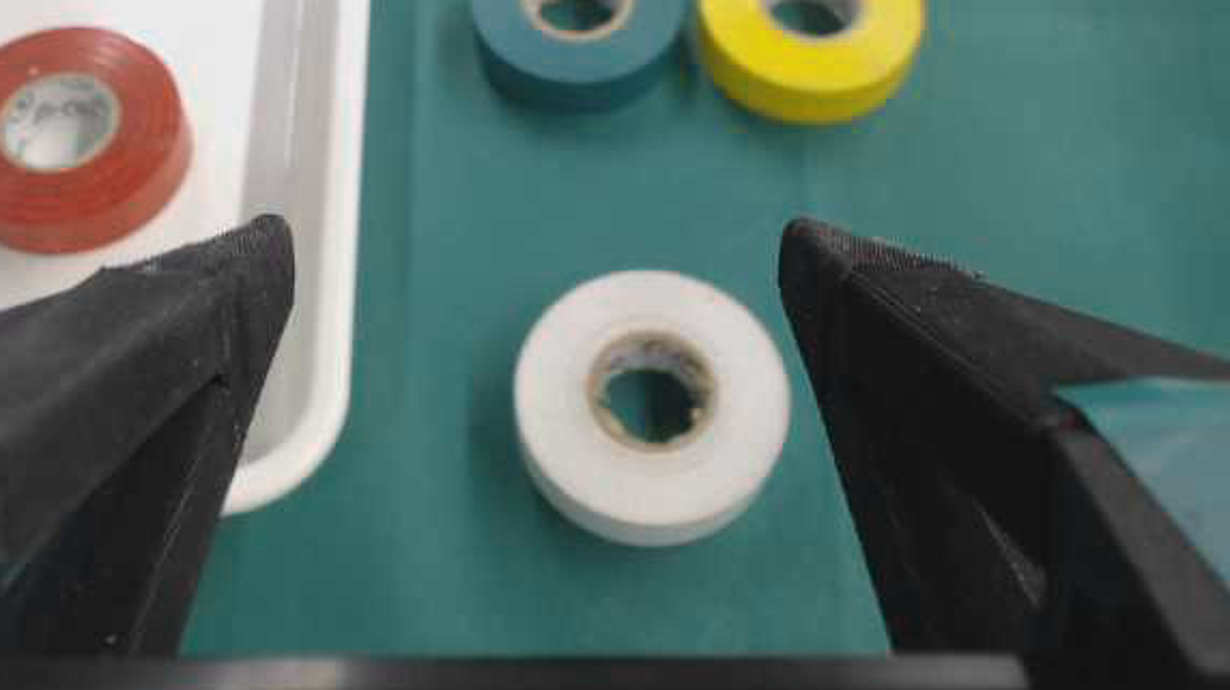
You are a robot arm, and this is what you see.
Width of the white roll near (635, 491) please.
Around 7.6 centimeters.

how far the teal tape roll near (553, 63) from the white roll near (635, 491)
Around 14.7 centimeters.

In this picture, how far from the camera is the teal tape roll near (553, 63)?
Around 45.1 centimeters.

